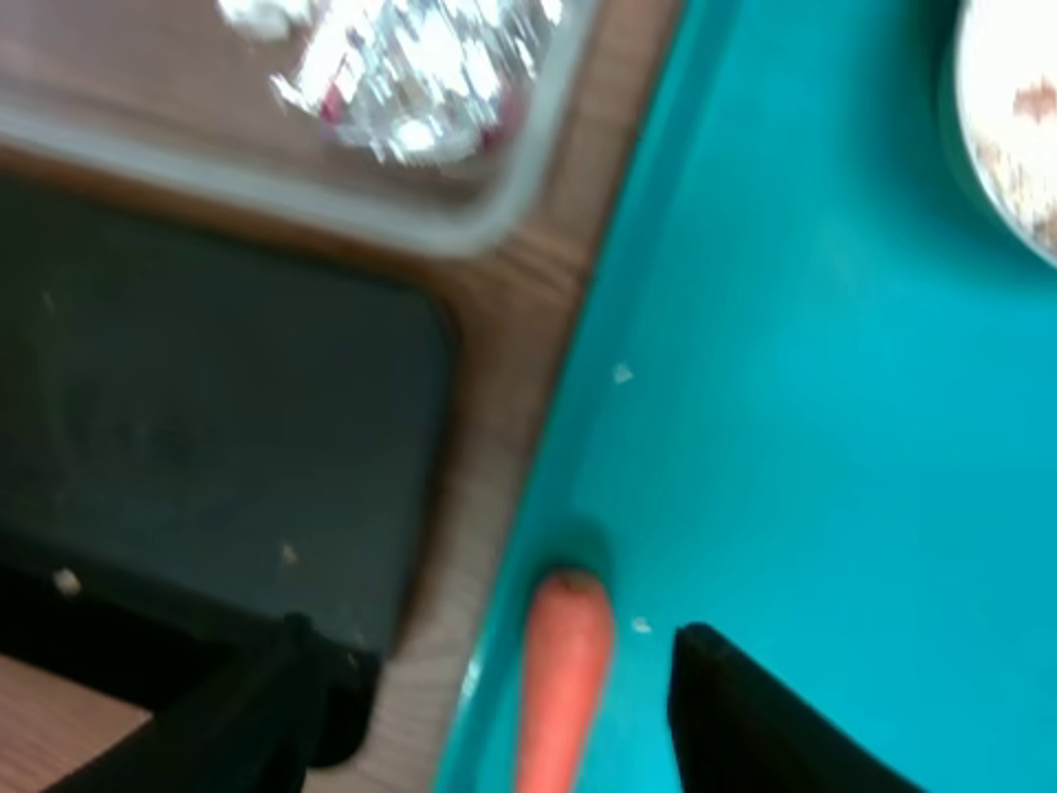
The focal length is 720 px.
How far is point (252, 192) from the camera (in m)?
0.265
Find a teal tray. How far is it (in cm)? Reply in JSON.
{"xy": [875, 481], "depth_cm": 23.6}
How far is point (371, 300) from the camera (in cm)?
26.0
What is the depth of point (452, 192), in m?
0.249
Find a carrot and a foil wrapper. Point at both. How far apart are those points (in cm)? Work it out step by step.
Carrot: pixel (571, 613), depth ~ 24.1 cm
Foil wrapper: pixel (415, 75), depth ~ 24.2 cm
Difference across the image ~ 19.0 cm
Depth difference = 24.2 - 24.1 = 0.1 cm
Total distance = sqrt(difference across the image**2 + depth difference**2) = sqrt(19.0**2 + 0.1**2) = 19.0 cm
